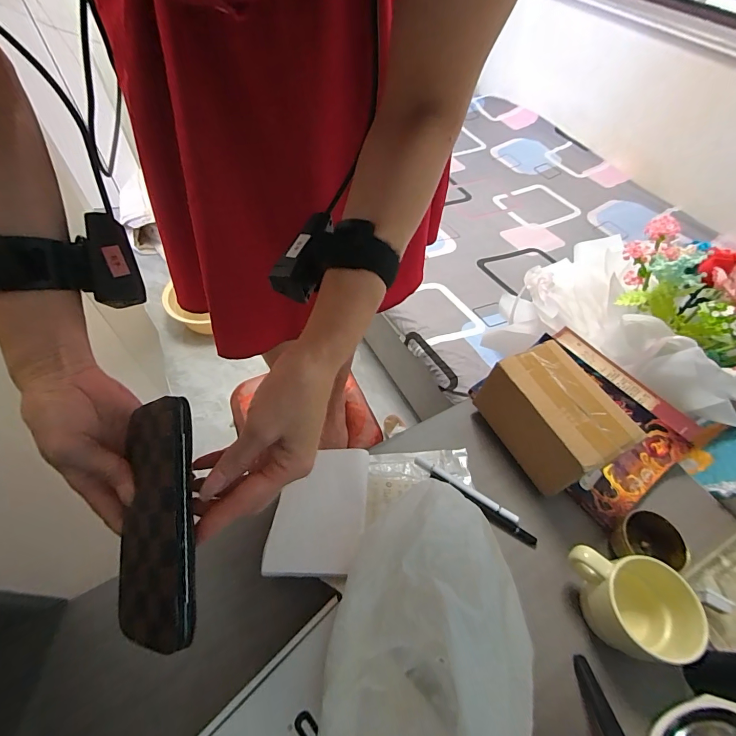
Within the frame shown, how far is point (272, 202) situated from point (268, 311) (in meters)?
0.17

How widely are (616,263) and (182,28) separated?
82.1 centimetres

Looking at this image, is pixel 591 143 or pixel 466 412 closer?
pixel 466 412

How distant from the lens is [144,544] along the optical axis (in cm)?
24.8

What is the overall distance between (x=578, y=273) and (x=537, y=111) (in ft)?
5.18

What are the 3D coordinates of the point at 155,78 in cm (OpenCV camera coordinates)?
(-19.0, -25.9, 33.6)

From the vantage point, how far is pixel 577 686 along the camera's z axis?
1.216ft

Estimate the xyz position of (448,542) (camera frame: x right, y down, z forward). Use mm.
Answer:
(66, 143, 308)

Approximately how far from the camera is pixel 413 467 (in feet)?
1.58

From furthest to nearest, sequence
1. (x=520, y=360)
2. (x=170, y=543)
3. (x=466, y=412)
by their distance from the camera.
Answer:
(x=466, y=412) > (x=520, y=360) > (x=170, y=543)

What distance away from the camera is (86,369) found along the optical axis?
0.939ft

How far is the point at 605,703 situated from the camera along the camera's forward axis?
0.35 metres

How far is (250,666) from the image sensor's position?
0.37 meters

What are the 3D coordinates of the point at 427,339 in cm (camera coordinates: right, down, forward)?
(18.1, -8.6, 113.9)

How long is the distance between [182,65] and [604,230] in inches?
62.40

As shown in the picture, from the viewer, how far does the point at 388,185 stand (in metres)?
0.26

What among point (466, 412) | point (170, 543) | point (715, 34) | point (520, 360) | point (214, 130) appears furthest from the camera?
point (715, 34)

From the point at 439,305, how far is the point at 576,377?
0.79 m

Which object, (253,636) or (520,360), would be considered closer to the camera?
(253,636)

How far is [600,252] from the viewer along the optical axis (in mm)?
826

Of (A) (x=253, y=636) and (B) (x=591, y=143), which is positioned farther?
(B) (x=591, y=143)

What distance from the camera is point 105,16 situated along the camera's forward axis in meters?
0.32

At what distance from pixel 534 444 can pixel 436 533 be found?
0.19 metres
